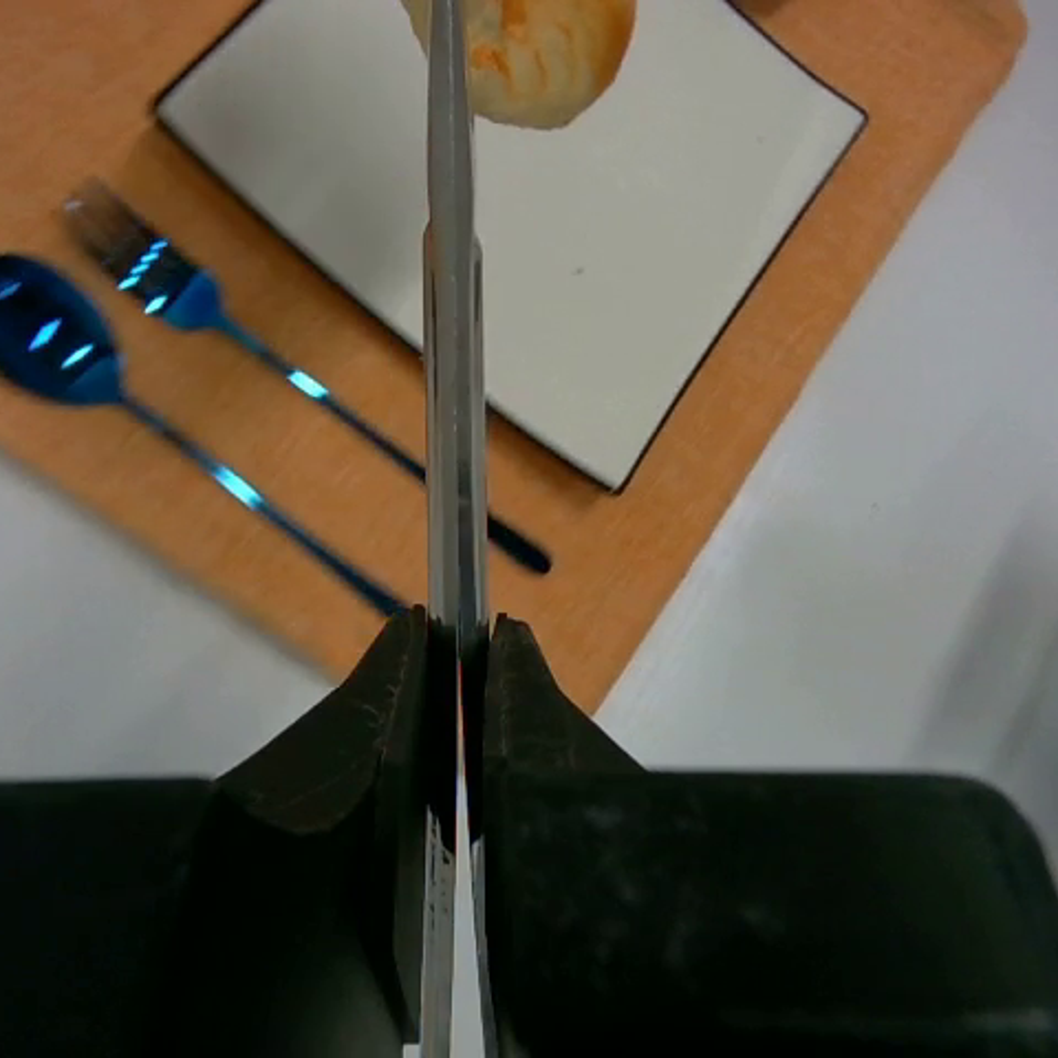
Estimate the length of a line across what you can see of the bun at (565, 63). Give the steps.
True span ≈ 2.8 cm
Edge pixels: (470, 63), (620, 63)
Apparent span = 620 - 470 = 150 px
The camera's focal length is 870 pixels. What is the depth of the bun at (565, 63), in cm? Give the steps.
Depth = focal length * true span / apparent span = 870 * 2.8 / 150 = 16.2 cm
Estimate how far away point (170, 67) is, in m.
0.303
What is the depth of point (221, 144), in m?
0.303
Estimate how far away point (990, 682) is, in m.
0.432
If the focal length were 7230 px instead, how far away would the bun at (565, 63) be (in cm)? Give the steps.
Depth = focal length * true span / apparent span = 7230 * 2.8 / 150 = 135.0 cm
